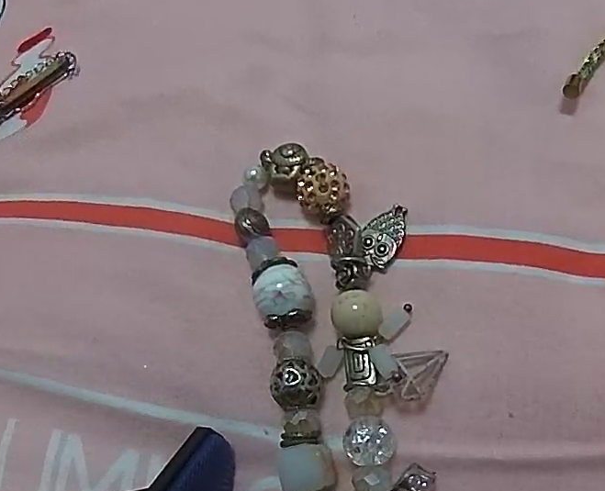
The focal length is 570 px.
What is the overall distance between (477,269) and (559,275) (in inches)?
0.65

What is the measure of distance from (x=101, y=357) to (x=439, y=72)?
10.3 centimetres

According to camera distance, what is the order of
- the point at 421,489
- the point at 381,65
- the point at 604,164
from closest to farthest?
the point at 421,489, the point at 604,164, the point at 381,65

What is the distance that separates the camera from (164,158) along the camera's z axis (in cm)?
13.6

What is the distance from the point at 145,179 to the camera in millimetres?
134

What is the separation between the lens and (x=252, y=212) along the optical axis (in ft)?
0.402

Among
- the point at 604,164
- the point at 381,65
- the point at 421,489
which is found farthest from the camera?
the point at 381,65

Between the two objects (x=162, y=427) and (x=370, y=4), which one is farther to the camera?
(x=370, y=4)

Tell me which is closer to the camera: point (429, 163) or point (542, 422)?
point (542, 422)

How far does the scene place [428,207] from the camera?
0.116 m

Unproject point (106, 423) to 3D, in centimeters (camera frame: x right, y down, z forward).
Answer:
(-4.2, 3.4, 10.7)

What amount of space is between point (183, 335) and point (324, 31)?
8.9 centimetres

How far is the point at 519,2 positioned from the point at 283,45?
0.068 metres

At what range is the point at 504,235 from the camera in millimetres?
109

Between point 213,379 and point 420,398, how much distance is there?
0.131 feet

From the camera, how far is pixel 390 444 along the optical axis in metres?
0.094

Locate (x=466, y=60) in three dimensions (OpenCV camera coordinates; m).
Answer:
(0.040, -0.048, 0.135)

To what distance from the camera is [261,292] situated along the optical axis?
4.38 inches

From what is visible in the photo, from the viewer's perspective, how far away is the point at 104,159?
141 mm

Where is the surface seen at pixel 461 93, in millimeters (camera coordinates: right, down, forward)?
(37, -37, 129)

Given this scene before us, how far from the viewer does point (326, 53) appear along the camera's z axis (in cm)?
14.4
